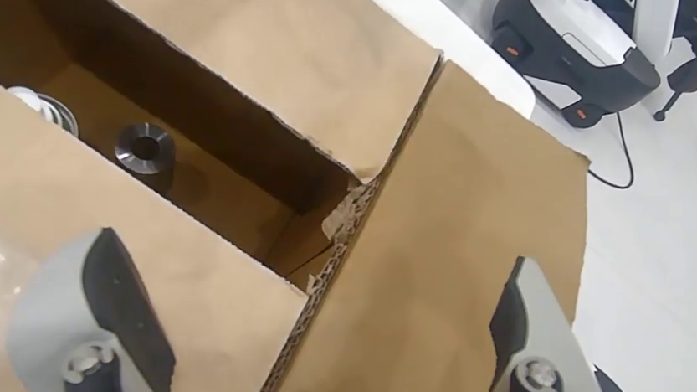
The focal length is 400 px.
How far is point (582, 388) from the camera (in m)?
0.083
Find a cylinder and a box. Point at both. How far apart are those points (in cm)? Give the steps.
Cylinder: at (143, 148), depth ≈ 26.7 cm
Box: at (336, 366), depth ≈ 15.5 cm
Difference in the image plane ≈ 16.8 cm
Depth difference = 26.7 - 15.5 = 11.2 cm
Straight-line distance = √(difference in the image plane² + depth difference²) = √(16.8² + 11.2²) = 20.2 cm
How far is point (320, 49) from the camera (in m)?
0.212
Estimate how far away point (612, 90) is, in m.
1.510
